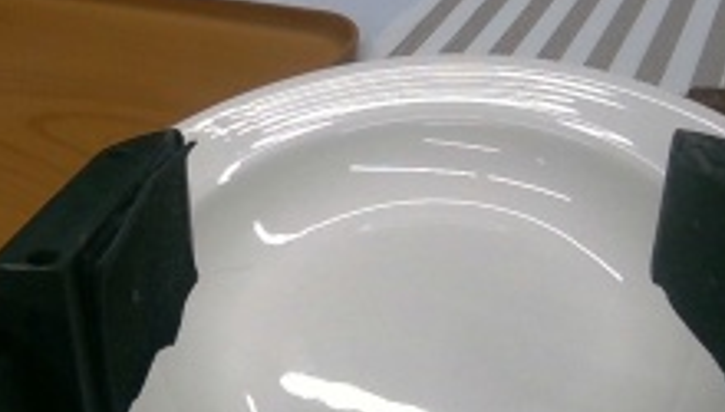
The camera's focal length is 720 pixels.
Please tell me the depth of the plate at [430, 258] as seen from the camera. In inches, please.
Roughly 8.6 in.
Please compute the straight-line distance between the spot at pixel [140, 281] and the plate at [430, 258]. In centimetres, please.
Somewhere around 14.5 cm.
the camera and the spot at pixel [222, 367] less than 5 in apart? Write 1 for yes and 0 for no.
0
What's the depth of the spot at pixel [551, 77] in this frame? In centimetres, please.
Depth: 24.3 cm.
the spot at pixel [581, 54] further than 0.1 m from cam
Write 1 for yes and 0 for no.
1
